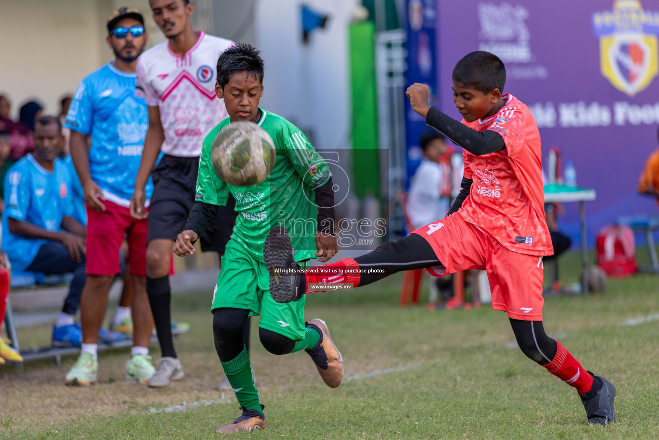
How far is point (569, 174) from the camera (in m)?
17.312
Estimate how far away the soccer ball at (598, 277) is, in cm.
1662.5
